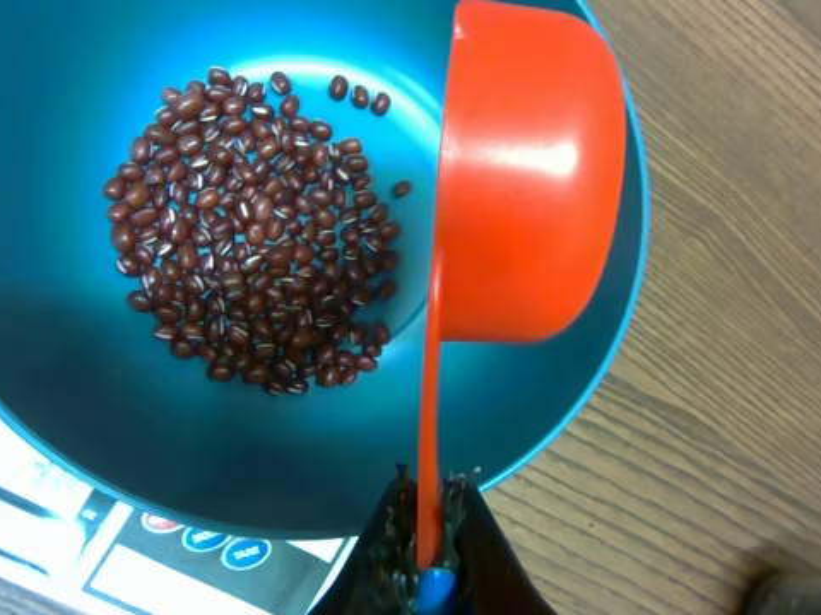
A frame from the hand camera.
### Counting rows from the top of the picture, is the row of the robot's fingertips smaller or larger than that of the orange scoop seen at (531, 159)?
larger

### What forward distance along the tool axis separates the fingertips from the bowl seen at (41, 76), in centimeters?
7.0 centimeters

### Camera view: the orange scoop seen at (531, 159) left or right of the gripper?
right

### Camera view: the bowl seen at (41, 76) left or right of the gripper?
left

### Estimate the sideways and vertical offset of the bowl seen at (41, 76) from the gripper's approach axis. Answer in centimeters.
left by 9.7 centimeters / up by 6.6 centimeters

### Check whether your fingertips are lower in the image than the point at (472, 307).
yes

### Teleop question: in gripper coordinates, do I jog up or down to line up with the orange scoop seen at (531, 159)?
up

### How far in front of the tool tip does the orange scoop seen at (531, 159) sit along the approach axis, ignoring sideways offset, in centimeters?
1.6 centimeters

